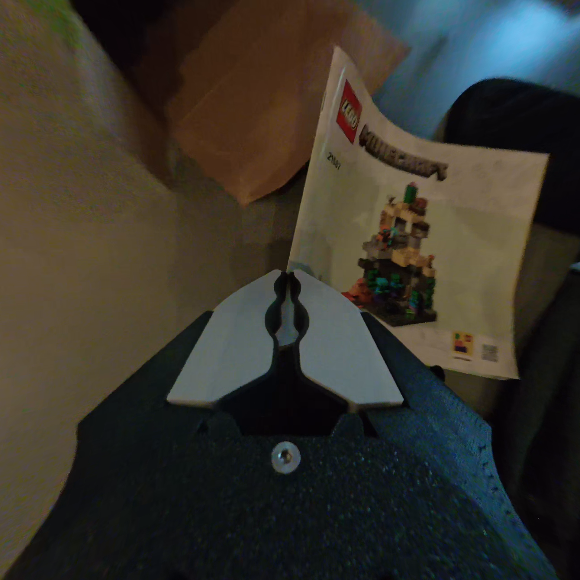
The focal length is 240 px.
> Estimate depth: the white instruction booklet at (408,238).
7.7 inches
> Compute the depth of point (149,49) in camera coordinates.
8.4 inches
> What's the camera depth reading for point (574,407)?
6.2 inches
